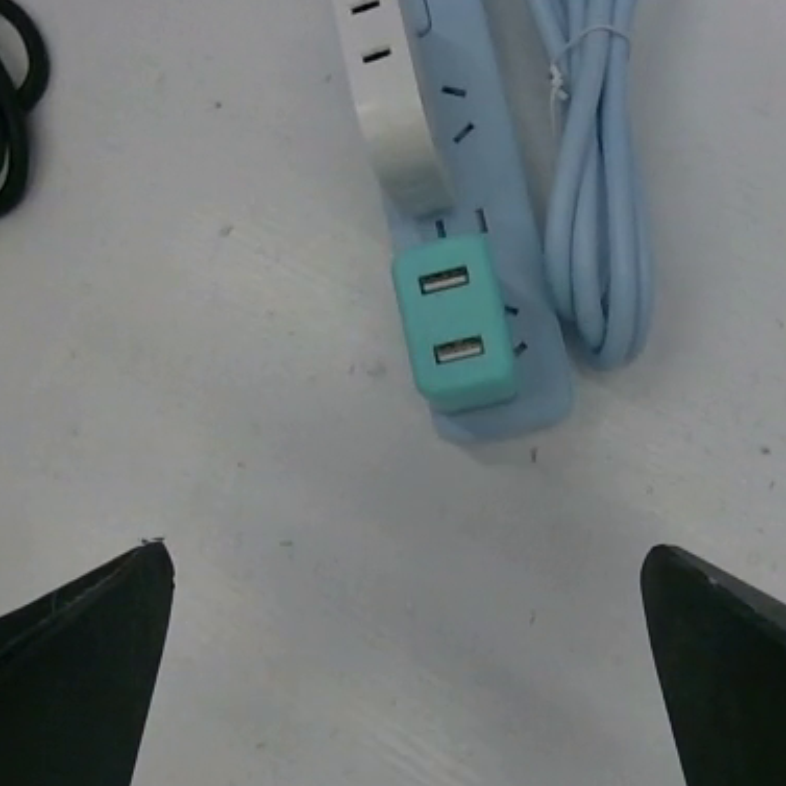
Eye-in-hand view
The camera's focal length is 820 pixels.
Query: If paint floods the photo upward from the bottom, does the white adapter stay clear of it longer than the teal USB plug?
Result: yes
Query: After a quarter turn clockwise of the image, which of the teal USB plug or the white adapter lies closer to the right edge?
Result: the white adapter
